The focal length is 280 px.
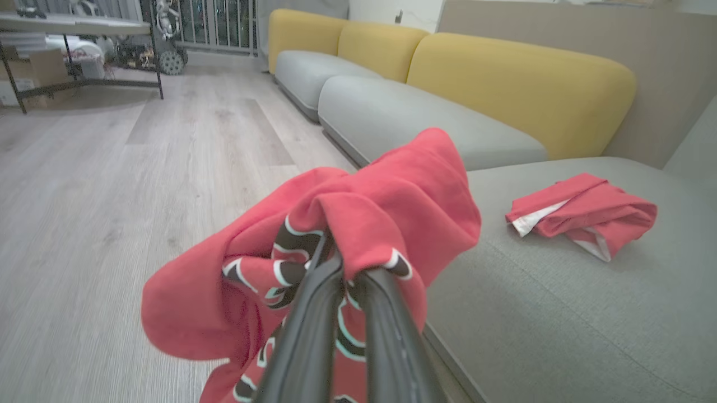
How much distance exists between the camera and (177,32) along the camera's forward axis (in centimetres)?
251.2

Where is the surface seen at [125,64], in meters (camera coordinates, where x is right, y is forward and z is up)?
(-2.129, 2.442, 1.186)

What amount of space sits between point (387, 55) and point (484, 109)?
0.951 meters

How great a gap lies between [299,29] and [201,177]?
2.005 meters

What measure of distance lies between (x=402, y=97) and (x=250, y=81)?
1985 mm

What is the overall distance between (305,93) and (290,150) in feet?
1.889

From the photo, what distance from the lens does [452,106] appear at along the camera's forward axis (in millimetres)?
1276

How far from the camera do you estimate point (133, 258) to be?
0.713 metres

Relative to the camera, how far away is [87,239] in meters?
0.739

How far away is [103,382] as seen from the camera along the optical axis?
0.468m

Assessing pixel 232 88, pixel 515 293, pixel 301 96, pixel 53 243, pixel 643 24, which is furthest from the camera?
pixel 232 88

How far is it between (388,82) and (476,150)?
916 millimetres

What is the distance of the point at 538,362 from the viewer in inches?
14.37

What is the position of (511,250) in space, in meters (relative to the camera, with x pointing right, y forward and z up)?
(0.246, 0.431, -0.092)

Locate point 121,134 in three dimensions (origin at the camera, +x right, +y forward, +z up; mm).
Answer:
(-1154, 1310, 284)

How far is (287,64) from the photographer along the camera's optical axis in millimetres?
2221

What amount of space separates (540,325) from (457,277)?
13.9 centimetres

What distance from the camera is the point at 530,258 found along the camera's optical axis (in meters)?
0.416

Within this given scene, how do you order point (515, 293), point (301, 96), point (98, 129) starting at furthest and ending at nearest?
point (301, 96), point (98, 129), point (515, 293)

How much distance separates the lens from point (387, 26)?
6.731 ft

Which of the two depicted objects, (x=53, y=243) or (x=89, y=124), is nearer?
(x=53, y=243)

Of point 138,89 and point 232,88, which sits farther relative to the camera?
point 232,88

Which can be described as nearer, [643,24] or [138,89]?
[643,24]
